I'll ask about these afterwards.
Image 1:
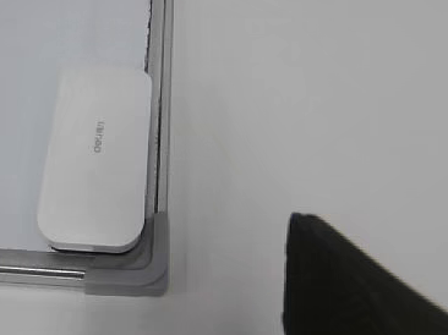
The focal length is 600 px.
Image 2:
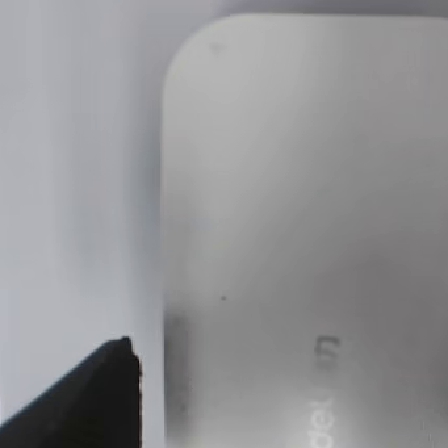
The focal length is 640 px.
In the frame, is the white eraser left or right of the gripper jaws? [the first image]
left
